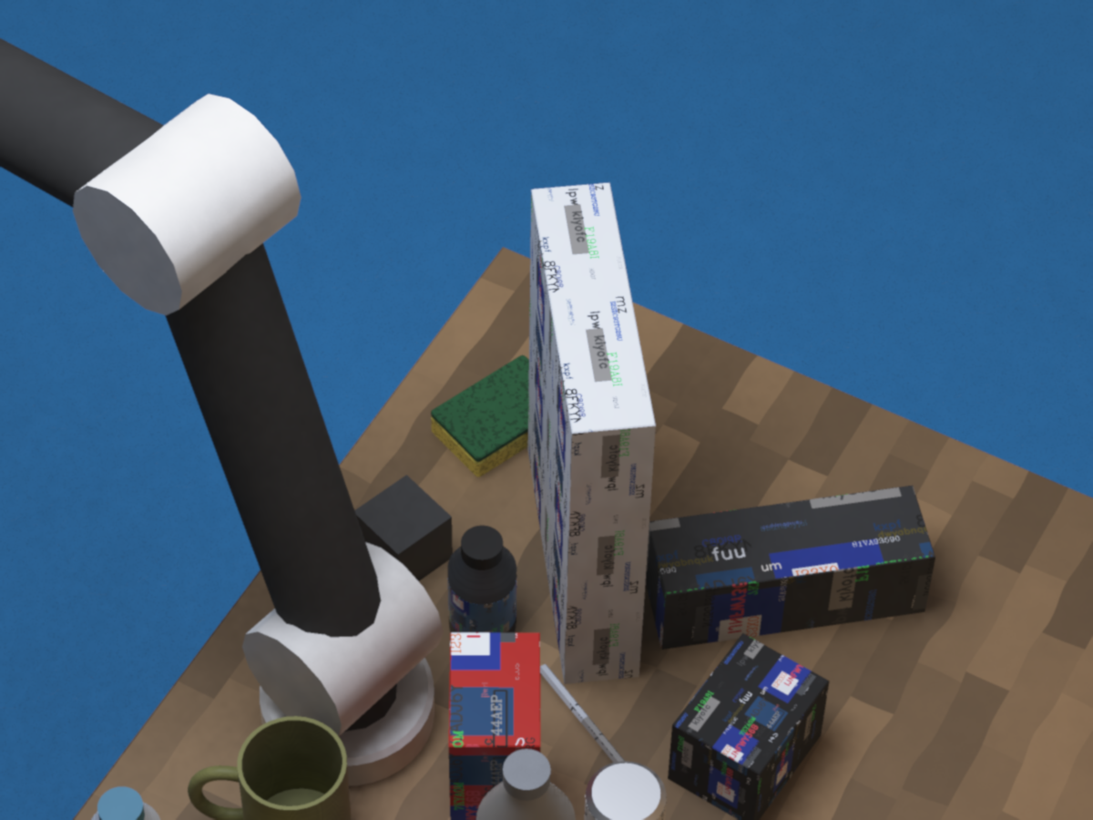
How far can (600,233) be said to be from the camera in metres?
2.07

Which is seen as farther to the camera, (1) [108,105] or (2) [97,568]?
(2) [97,568]

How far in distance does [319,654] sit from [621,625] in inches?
9.06

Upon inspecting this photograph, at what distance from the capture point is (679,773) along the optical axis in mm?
2129

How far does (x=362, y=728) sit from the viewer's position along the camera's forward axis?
212.7 cm

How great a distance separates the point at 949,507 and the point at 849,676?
175mm

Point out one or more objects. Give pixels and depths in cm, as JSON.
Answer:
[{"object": "block", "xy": [408, 527], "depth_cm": 221.6}, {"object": "box", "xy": [588, 432], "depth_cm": 196.3}]

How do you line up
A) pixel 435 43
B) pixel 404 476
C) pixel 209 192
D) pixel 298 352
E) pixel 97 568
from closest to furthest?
pixel 209 192 < pixel 298 352 < pixel 404 476 < pixel 97 568 < pixel 435 43

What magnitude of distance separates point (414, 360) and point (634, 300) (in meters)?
0.26

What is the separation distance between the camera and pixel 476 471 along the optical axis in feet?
7.55

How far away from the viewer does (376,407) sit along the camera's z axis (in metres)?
3.29

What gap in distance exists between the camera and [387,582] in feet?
6.81

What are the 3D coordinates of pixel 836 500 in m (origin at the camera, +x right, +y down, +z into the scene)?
(0.211, 0.066, 2.211)

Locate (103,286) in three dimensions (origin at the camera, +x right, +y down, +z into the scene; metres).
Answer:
(-0.495, -0.138, 3.387)

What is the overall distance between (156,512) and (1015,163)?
108.3 cm

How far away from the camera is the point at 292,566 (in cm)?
200.7

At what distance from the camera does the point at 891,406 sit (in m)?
3.30

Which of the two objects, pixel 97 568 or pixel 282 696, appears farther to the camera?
pixel 97 568
